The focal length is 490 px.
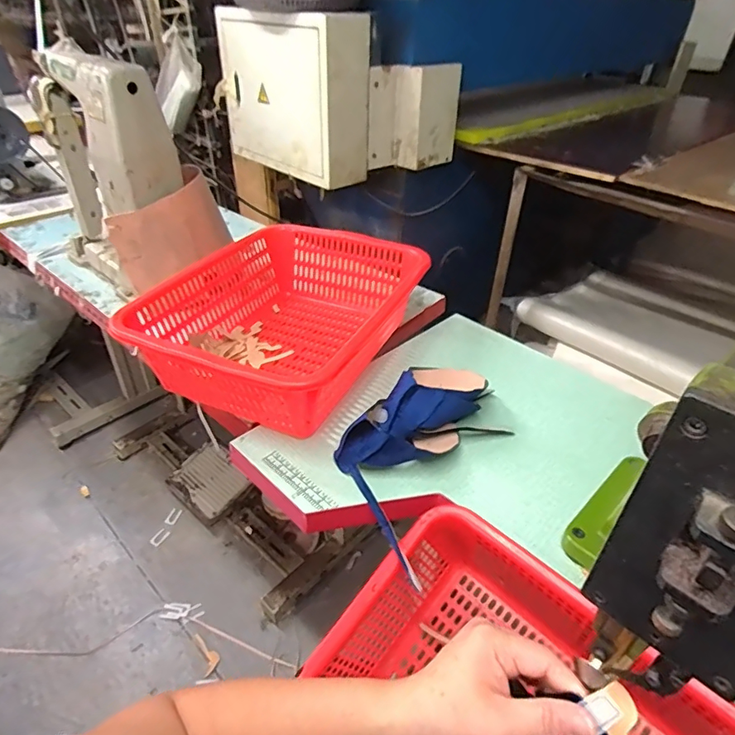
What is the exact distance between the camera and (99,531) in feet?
4.45

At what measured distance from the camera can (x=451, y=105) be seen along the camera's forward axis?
1308 millimetres

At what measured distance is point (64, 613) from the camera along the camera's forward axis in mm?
1191

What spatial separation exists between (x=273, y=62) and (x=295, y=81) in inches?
3.13

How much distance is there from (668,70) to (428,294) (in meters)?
2.02

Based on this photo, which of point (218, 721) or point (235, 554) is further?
point (235, 554)

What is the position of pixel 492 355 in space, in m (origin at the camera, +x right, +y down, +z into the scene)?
(0.208, -0.020, 0.822)

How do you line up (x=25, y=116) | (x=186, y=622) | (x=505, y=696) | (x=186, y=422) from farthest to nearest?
(x=25, y=116) → (x=186, y=422) → (x=186, y=622) → (x=505, y=696)

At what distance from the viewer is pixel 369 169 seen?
1331 mm

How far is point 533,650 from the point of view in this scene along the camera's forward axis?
0.31 m

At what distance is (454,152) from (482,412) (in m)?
0.98

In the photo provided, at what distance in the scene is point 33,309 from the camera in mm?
1433

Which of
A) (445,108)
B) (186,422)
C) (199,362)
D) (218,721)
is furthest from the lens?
(186,422)

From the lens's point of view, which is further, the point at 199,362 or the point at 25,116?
the point at 25,116

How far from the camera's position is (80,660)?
1108 millimetres

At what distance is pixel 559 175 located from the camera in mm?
1258

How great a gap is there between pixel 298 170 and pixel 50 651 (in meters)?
1.31

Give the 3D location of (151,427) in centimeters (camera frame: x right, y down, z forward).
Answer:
(-70.3, 19.5, 160.0)

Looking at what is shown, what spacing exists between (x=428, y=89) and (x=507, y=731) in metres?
1.33

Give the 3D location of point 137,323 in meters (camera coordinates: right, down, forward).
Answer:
(-0.321, -0.062, 0.690)

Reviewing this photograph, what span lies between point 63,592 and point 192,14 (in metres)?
2.16

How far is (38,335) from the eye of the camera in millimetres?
1484

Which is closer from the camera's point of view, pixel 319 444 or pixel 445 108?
pixel 319 444
